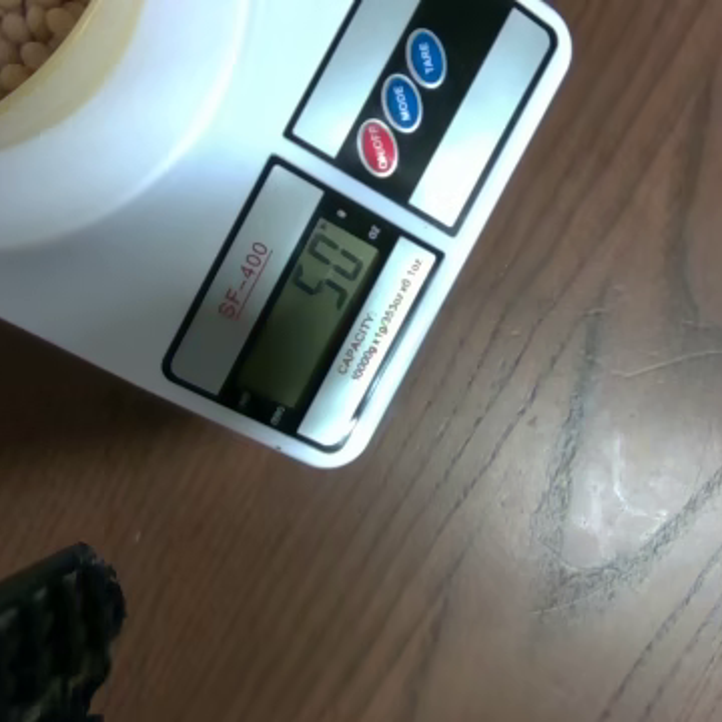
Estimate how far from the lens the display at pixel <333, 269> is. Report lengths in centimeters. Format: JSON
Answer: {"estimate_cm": 18.5}
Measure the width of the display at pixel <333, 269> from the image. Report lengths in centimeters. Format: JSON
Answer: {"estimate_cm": 2.0}
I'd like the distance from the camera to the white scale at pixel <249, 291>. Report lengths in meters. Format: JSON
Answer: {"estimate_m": 0.180}
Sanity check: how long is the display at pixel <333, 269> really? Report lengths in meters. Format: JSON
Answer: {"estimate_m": 0.052}
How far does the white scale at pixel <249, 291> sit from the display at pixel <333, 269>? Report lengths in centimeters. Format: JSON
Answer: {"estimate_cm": 2.4}
